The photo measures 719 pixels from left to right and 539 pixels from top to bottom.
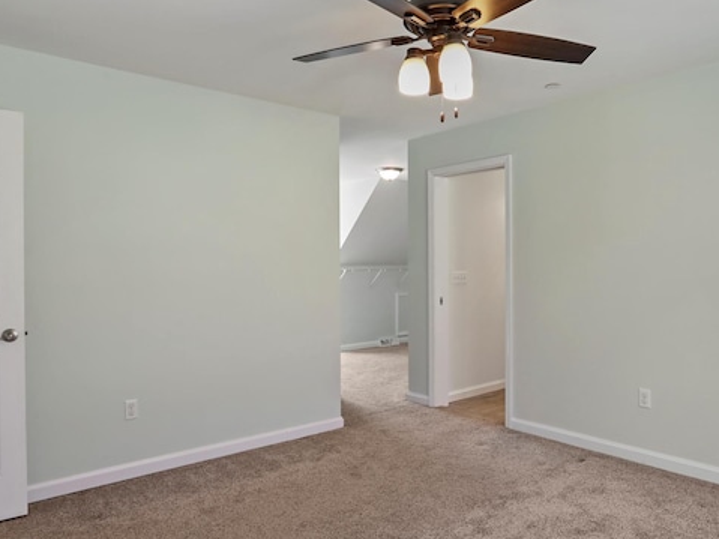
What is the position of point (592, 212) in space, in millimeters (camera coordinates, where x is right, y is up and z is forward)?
(1536, 376, 3603)

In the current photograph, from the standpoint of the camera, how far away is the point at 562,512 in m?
2.69

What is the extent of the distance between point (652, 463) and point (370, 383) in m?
2.93

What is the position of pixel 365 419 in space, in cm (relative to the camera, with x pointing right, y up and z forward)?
(5, -118, 442)

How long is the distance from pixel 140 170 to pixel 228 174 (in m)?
0.56

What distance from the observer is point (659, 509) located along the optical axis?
268 cm

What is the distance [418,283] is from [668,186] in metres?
2.20

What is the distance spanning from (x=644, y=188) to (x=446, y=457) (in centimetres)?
207

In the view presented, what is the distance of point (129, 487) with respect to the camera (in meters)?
3.23

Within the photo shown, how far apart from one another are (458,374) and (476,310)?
24.2 inches

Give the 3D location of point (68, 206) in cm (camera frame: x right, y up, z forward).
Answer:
(-158, 34, 319)

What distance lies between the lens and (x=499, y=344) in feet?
17.4

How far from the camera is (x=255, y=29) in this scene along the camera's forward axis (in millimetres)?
2695

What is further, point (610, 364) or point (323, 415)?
point (323, 415)

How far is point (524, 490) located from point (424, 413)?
5.25ft

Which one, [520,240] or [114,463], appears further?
[520,240]

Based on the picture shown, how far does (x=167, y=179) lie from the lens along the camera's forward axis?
3.52 m

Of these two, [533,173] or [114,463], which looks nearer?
[114,463]

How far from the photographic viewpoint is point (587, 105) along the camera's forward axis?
11.8 ft

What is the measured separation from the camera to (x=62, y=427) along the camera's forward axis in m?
3.16

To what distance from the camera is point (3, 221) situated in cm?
286
